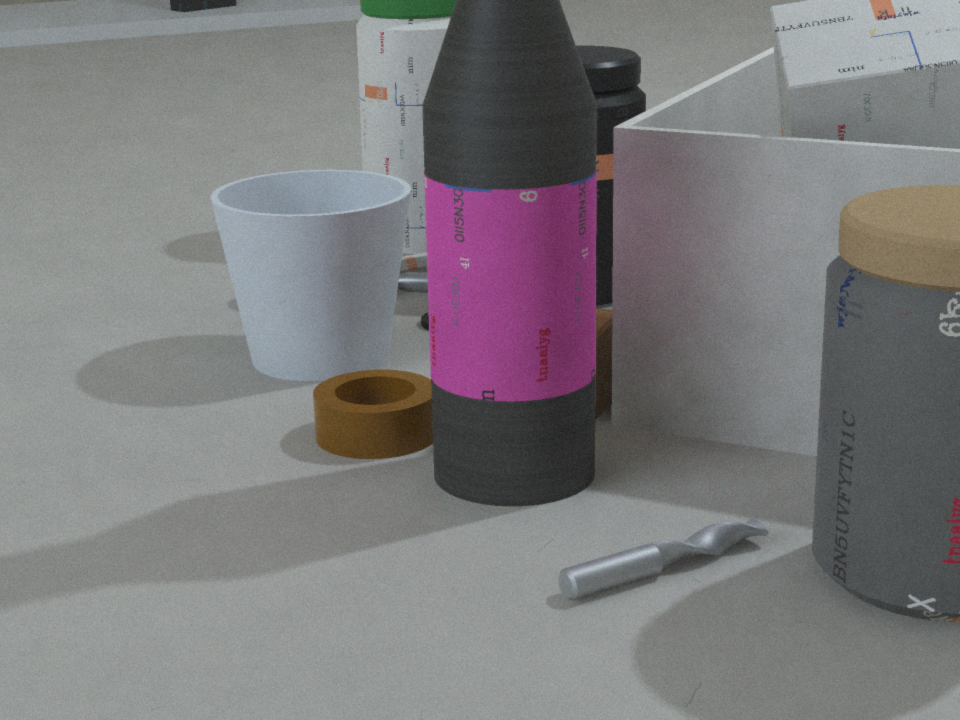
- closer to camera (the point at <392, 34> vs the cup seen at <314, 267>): The cup seen at <314, 267>
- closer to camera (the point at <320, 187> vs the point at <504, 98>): The point at <504, 98>
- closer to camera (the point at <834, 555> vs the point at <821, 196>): The point at <834, 555>
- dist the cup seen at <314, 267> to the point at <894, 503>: 28.7 cm
